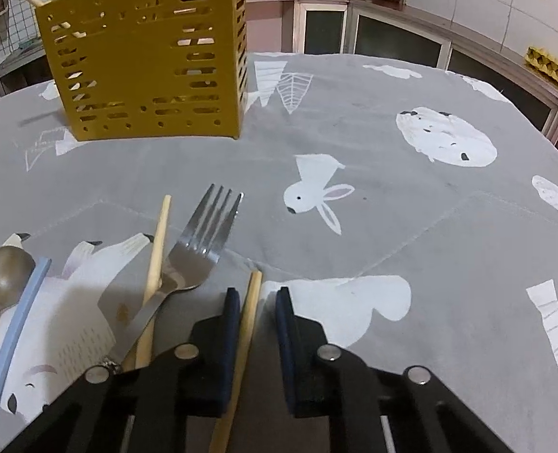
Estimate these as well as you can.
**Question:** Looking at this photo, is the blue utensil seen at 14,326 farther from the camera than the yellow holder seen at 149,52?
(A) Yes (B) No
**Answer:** B

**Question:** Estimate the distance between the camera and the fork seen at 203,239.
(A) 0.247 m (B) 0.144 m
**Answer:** B

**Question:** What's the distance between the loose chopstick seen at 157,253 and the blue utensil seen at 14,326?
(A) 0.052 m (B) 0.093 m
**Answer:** B

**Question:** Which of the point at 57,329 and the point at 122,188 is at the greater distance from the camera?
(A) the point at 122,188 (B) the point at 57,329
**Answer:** A

